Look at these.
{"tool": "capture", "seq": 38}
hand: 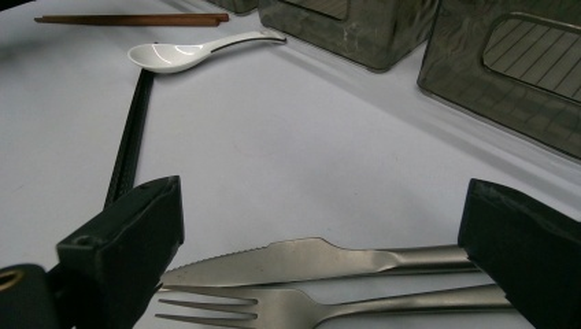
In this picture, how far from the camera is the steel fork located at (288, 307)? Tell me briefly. Looks like 12.7 centimeters.
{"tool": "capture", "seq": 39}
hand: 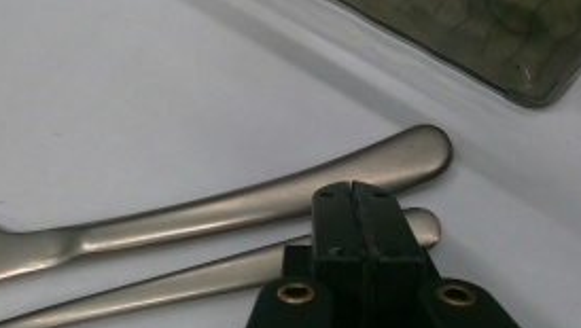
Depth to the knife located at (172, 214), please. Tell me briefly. Somewhere near 13.0 centimeters.
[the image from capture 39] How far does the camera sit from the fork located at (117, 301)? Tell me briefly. Estimated at 11.9 centimeters.
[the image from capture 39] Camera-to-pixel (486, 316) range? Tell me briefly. Roughly 6.4 centimeters from the viewpoint.
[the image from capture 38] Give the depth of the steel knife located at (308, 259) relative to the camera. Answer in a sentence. It's roughly 14.0 centimeters from the lens.
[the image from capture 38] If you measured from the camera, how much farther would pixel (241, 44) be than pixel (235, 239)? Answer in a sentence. It's 12.8 centimeters farther away.
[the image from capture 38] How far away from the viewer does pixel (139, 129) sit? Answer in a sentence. That's 21.5 centimeters.
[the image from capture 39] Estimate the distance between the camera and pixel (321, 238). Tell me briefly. Somewhere near 8.0 centimeters.
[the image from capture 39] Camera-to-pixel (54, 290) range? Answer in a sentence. It's about 12.4 centimeters away.
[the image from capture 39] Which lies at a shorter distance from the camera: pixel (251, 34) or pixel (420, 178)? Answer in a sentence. The nearer one is pixel (420, 178).
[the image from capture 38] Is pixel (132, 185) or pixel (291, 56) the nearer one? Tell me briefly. pixel (132, 185)
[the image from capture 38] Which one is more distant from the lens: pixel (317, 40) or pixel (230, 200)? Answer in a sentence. Pixel (317, 40) is farther.
